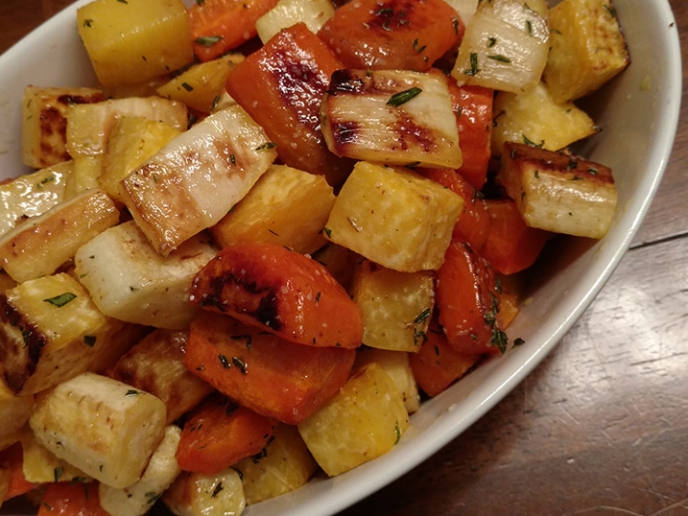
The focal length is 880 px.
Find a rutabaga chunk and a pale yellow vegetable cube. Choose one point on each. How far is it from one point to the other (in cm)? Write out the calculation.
Rutabaga chunk: pixel (53, 335), depth: about 19.7 cm
Pale yellow vegetable cube: pixel (393, 217), depth: about 19.2 cm
Offset in the image plane: about 8.0 cm
Depth offset = 19.7 - 19.2 = 0.5 cm
Distance = sqrt(offset in the image plane^2 + depth offset^2) = sqrt(8.0^2 + 0.5^2) = 8.0 cm
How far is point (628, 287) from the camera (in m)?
0.264
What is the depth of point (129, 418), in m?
0.197
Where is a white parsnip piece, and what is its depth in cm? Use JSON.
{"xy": [198, 176], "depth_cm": 20.3}
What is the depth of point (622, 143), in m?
0.221
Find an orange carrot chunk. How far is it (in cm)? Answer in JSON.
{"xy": [279, 295], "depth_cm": 18.8}
